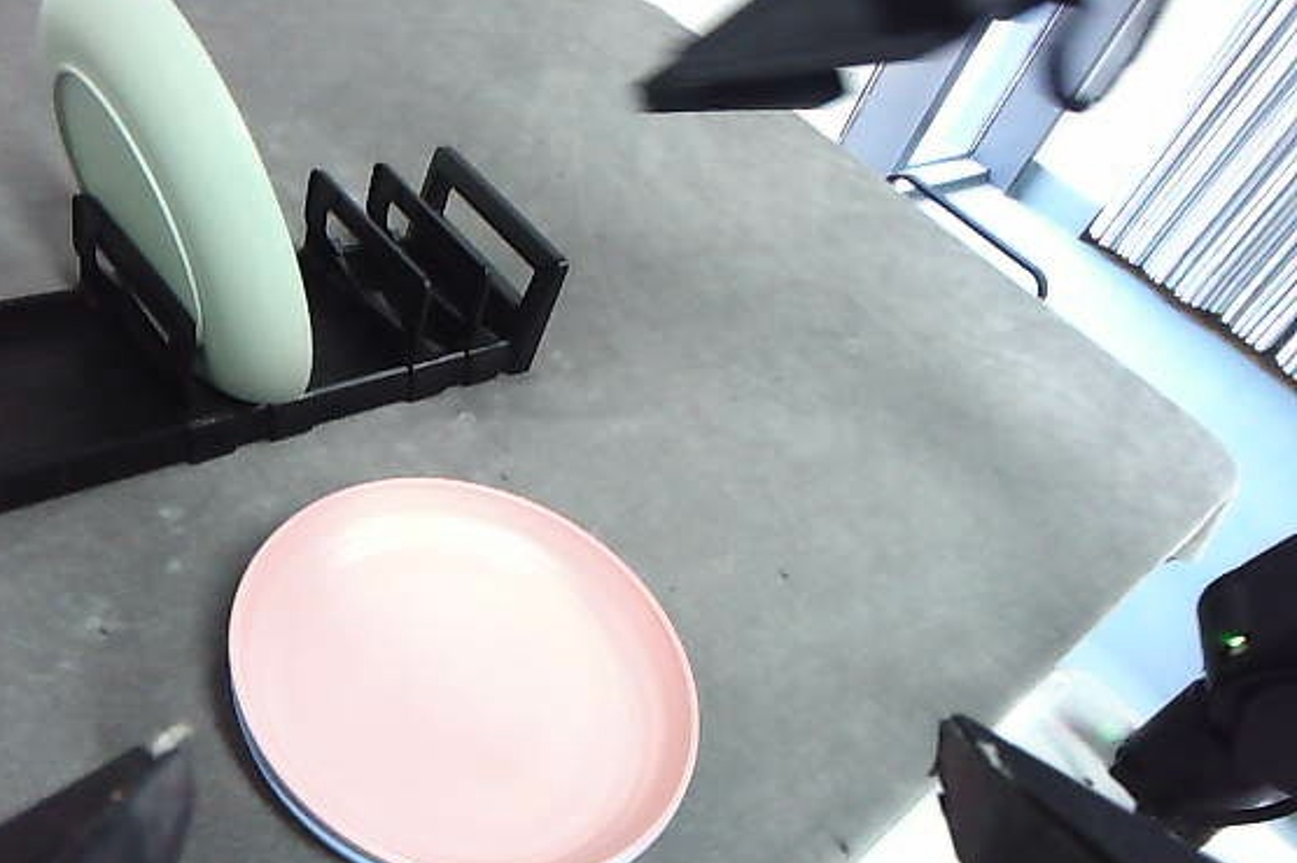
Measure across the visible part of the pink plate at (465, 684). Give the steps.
Physical span ≈ 19.9 cm
Edge pixels: (246, 576), (682, 794)
Apparent span = sqrt((682 - 246)^2 + (794 - 576)^2) = 487 px
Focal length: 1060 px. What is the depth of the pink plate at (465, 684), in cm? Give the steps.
Depth = focal length * physical span / apparent span = 1060 * 19.9 / 487 = 43.3 cm
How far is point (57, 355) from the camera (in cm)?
51.7
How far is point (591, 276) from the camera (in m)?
0.74
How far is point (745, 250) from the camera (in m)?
0.85
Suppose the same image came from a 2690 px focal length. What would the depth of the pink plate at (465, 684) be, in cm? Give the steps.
Depth = focal length * physical span / apparent span = 2690 * 19.9 / 487 = 109.9 cm
